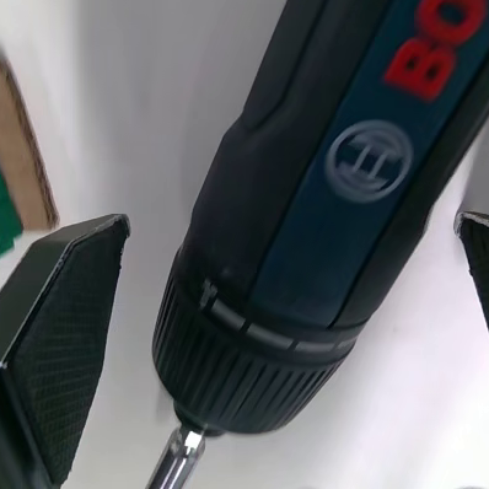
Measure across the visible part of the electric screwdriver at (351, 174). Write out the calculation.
True size: about 3.6 cm
Endpoints: (243, 110), (427, 219)
Size in the image = sqrt((427 - 243)^2 + (219 - 110)^2) = 214 px
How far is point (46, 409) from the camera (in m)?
0.065
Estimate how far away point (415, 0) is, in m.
0.066
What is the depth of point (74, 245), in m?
0.077
